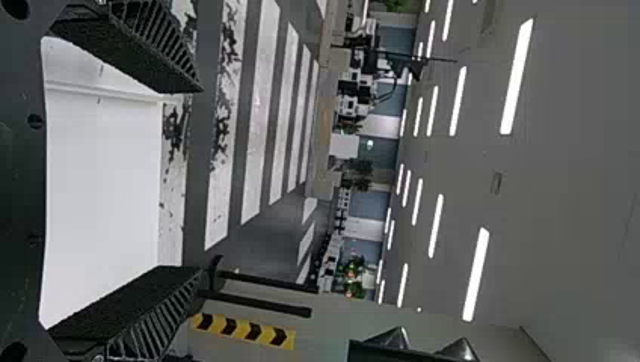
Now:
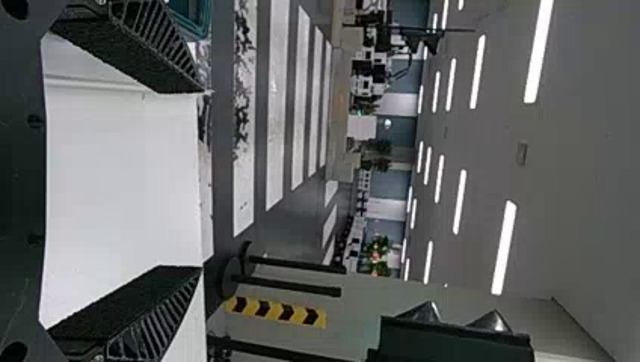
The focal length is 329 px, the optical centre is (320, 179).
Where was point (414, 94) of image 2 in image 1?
[397, 117]
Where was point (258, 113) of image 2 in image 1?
[240, 126]
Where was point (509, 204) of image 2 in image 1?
[482, 231]
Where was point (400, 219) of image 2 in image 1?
[378, 240]
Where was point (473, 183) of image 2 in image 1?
[449, 208]
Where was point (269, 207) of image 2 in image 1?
[244, 221]
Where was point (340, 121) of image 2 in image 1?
[323, 139]
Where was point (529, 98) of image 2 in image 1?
[504, 130]
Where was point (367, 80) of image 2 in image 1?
[352, 101]
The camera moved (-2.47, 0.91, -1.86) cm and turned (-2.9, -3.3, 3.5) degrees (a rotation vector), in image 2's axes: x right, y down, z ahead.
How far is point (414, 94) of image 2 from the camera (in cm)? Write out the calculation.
Match in image 1: (397, 117)
Lens distortion: small
Without the rotation = (397, 117) rotated by (2.9, 3.3, -3.5) degrees = (414, 93)
Disparity in y = 93 − 94 = -1 px, too small to triangulate
Estimated depth ≈ 1296.5 cm
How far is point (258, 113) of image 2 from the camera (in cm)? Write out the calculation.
Match in image 1: (240, 126)
Lens distortion: small
Without the rotation = (240, 126) rotated by (2.9, 3.3, -3.5) degrees = (256, 114)
Disparity in x = 256 − 258 = -2 px, too small to triangulate
Estimated depth ≈ 289.3 cm
